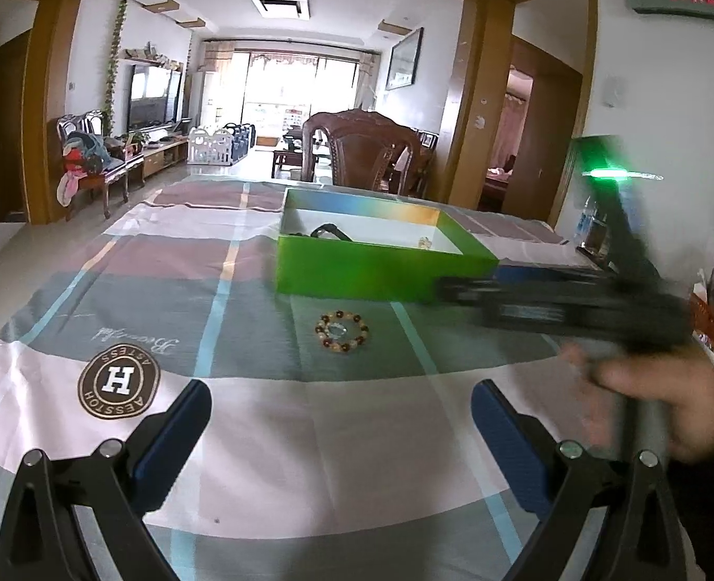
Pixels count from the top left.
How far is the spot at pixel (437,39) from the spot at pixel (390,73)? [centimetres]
173.2 cm.

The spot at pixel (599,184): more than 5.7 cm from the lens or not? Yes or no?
Yes.

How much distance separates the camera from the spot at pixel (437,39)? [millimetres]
2617 mm.

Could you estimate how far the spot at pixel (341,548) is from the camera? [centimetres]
14.5 cm.

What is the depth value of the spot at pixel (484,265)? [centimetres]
38.2 cm.

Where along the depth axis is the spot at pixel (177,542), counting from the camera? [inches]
4.7 in.

